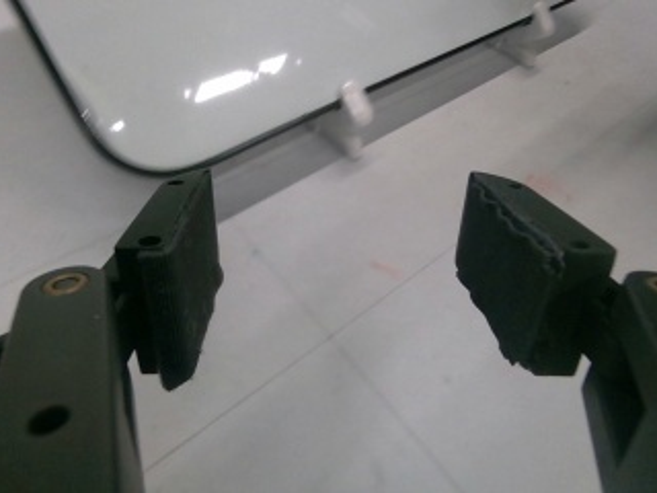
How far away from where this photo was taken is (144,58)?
16.8 centimetres

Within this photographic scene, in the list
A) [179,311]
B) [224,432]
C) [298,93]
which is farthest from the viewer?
[298,93]

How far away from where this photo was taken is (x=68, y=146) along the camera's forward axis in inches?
8.49

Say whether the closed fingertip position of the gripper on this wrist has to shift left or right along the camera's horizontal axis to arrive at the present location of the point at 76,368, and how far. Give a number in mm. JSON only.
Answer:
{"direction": "left", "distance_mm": 34}

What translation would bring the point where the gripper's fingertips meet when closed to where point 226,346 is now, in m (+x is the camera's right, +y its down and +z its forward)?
(-0.039, 0.042, 0.060)

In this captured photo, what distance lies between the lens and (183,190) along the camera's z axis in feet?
0.322

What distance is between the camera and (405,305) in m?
0.189

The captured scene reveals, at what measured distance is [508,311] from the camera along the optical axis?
0.093 metres

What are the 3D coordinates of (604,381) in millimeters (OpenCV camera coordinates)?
(46, 22, 75)

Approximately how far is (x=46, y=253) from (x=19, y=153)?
6.5 centimetres

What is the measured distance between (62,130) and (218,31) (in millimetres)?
103

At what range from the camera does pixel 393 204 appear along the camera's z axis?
22.3 centimetres

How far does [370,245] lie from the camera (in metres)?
0.205

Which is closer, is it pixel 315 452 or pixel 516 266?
pixel 516 266

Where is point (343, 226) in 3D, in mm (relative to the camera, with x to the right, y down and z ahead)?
(7, -9, 210)

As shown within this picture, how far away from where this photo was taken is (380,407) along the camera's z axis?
0.531 ft

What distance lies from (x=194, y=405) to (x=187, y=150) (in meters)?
0.097

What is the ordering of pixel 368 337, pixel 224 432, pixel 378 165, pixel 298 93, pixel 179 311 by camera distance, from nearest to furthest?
pixel 179 311 < pixel 224 432 < pixel 368 337 < pixel 298 93 < pixel 378 165

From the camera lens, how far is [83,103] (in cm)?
15.6

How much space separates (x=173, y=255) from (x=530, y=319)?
2.63 inches

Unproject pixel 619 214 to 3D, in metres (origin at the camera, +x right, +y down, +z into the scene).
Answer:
(0.155, -0.017, 0.242)

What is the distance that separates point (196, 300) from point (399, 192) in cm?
15.8

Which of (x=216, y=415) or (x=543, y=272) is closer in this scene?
(x=543, y=272)

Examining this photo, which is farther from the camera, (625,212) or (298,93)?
(625,212)

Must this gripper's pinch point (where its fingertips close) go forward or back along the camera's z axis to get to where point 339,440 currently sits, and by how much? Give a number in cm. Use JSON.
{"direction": "forward", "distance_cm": 4.5}

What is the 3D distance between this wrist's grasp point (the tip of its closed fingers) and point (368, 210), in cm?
11.3

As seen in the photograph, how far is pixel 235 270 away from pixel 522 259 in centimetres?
12.7
